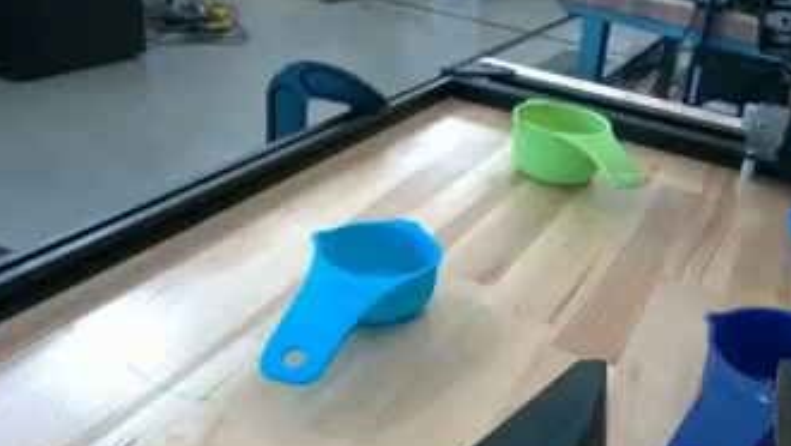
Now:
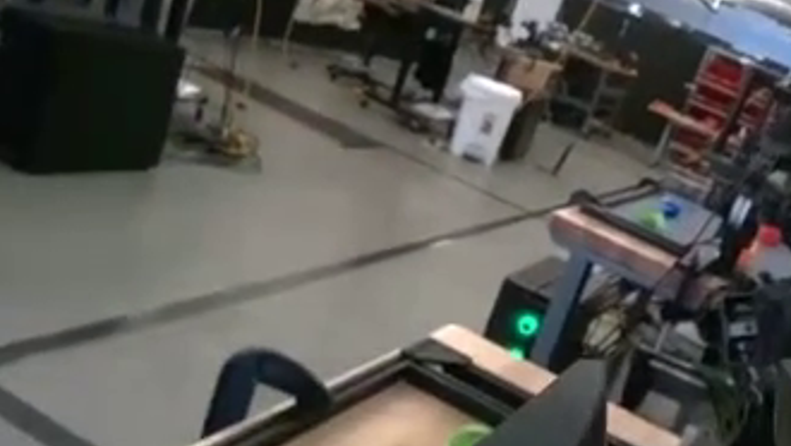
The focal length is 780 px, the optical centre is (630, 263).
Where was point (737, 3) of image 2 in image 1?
out of view
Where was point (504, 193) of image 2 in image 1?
[499, 19]
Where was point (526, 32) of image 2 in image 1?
out of view
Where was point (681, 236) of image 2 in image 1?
out of view
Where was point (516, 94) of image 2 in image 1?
out of view
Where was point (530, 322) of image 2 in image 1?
hidden
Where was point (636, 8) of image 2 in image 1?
out of view
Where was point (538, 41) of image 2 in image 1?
out of view
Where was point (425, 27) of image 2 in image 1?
out of view
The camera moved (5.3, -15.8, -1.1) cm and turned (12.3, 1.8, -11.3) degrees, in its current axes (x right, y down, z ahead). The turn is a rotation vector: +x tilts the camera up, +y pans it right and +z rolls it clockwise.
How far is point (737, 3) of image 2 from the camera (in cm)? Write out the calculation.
Same point in image 1: out of view, so can't triangulate
Estimated depth: about 541.7 cm
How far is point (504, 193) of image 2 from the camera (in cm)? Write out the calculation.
Same point in image 1: (499, 19)
Lens distortion: small
Without the rotation = (499, 19) rotated by (-12.3, -1.8, 11.3) degrees = (513, 170)
Shift in y = 170 - 193 = -23 px
Pixels from centre = 170 - 263 = -93 px
Depth = (focal length * move down - pixels from centre * move ahead) / shift = (780 * (-15.8) - (-93) * (-1.1)) / (-23) = (-12324 - 102.3) / (-23) = -12426.3 / (-23) = 540.3 cm
